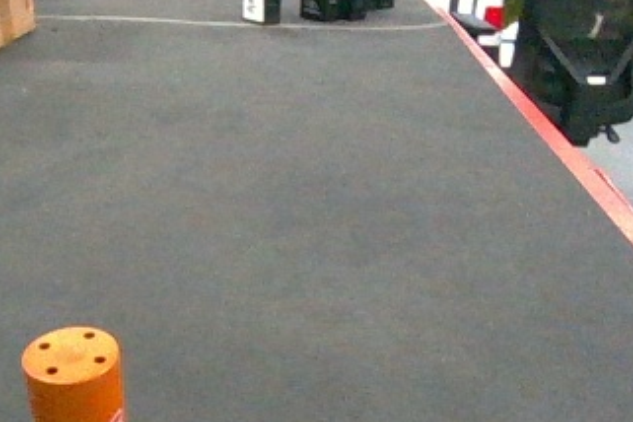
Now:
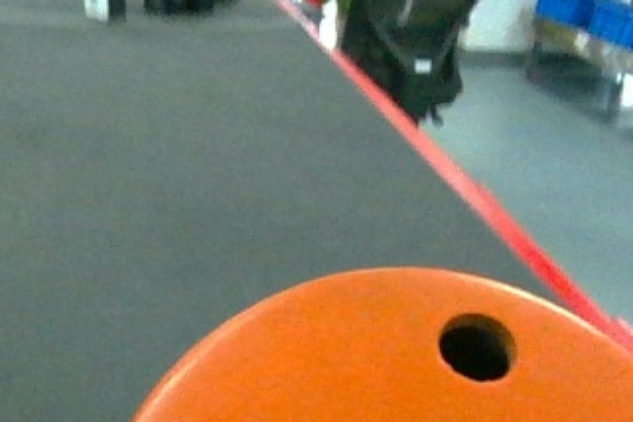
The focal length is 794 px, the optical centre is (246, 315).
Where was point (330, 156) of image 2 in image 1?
[448, 139]
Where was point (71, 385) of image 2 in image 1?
[155, 303]
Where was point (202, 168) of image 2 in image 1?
[319, 145]
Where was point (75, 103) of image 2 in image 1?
[216, 89]
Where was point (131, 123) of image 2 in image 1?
[262, 106]
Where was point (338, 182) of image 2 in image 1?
[450, 161]
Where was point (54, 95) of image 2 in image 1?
[198, 83]
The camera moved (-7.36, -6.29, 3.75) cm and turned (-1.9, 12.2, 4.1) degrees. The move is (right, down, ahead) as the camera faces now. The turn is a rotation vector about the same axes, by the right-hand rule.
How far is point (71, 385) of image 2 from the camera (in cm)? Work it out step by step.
Match in image 1: (155, 303)
Lens distortion: small
Without the rotation = (155, 303) rotated by (1.9, -12.2, -4.1) degrees = (-25, 288)
Disparity in y = 288 − 385 = -97 px
Pixels from centre = 288 − 315 = -27 px
Depth = (focal length × move down − pixels from centre × move ahead) / disparity = (794 × (-6.29) − (-27) × 3.75) / (-97) = (-4994.26 − (-101.25)) / (-97) = -4893.01 / (-97) = 50.4 cm
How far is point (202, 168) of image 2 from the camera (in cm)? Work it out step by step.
Match in image 1: (319, 145)
Lens distortion: small
Without the rotation = (319, 145) rotated by (1.9, -12.2, -4.1) degrees = (136, 118)
Disparity in x = 136 − 202 = -66 px
Pixels from centre = 136 − 246 = -110 px
Depth = (focal length × move right − pixels from centre × move ahead) / disparity = (794 × (-7.36) − (-110) × 3.75) / (-66) = (-5843.84 − (-412.5)) / (-66) = -5431.34 / (-66) = 82.3 cm
